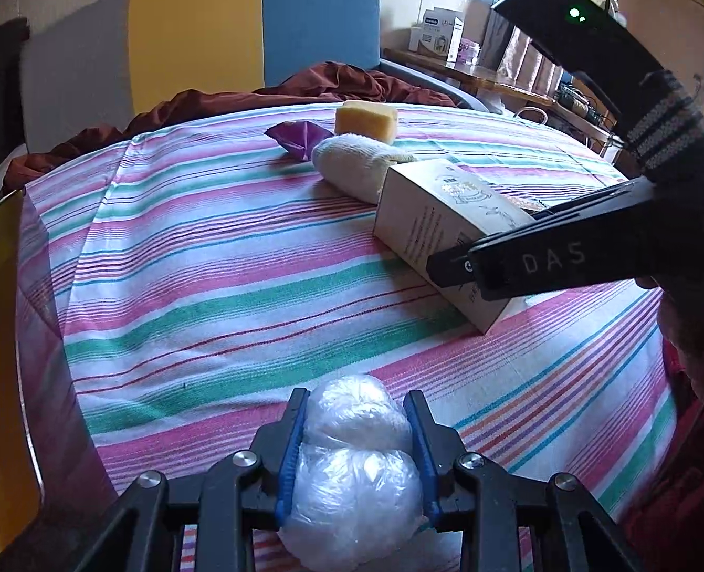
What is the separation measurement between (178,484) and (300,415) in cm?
4.5

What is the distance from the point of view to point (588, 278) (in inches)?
2.82

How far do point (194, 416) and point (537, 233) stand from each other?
142 millimetres

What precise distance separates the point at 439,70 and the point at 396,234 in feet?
3.34

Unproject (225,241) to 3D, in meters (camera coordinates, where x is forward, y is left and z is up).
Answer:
(0.190, 0.079, 0.029)

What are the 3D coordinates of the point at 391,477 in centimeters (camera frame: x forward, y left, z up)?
(7.7, -1.1, -5.2)

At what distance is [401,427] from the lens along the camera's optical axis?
92 mm

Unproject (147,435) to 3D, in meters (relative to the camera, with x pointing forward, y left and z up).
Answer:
(0.107, 0.088, -0.061)

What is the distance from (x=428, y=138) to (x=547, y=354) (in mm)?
304

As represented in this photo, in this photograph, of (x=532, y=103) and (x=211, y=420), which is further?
(x=532, y=103)

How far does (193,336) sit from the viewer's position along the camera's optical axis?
141 mm

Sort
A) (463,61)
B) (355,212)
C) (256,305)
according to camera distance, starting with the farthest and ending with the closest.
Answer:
(463,61) → (355,212) → (256,305)

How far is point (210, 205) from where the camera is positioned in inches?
8.51

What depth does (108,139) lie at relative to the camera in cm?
34.6

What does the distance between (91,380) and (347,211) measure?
0.630 feet

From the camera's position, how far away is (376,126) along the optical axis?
0.30 meters

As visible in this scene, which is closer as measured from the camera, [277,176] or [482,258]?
[482,258]

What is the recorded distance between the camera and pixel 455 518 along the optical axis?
0.06 meters

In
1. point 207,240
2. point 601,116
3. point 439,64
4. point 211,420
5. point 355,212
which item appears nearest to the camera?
point 211,420

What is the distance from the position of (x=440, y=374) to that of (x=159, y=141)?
0.39 meters

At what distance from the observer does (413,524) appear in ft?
0.24

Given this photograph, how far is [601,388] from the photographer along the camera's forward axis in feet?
0.46

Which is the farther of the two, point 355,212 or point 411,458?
point 355,212
